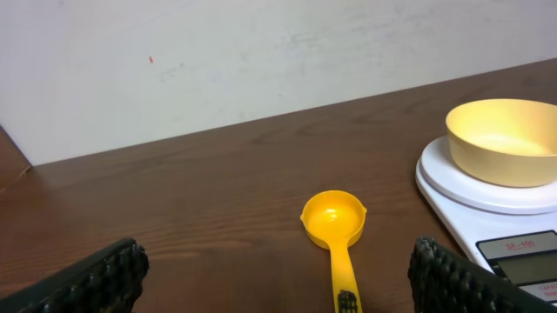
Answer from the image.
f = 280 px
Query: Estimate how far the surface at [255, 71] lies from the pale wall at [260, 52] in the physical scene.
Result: Straight line: 3.8cm.
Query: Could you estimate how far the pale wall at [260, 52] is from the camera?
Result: It's 54.8cm away.
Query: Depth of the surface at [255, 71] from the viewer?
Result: It's roughly 56.6cm from the lens.
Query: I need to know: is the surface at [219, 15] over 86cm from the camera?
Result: nope
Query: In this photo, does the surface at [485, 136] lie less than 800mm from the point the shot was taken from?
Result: yep
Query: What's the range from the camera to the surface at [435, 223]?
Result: Roughly 29.5cm.
